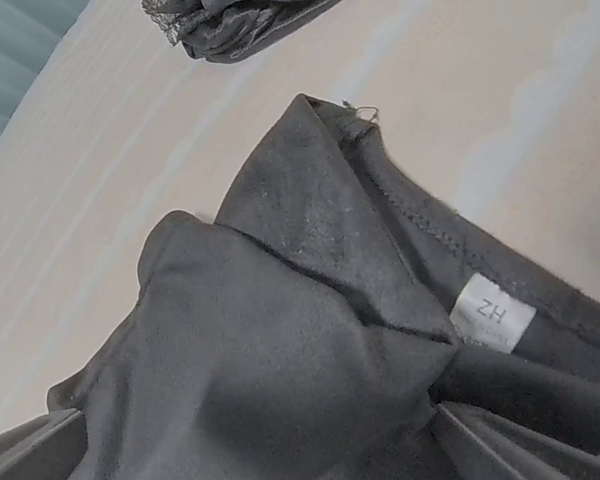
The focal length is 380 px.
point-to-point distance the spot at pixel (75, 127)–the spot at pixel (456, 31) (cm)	41
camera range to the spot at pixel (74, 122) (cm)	40
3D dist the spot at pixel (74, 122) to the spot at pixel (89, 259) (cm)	25
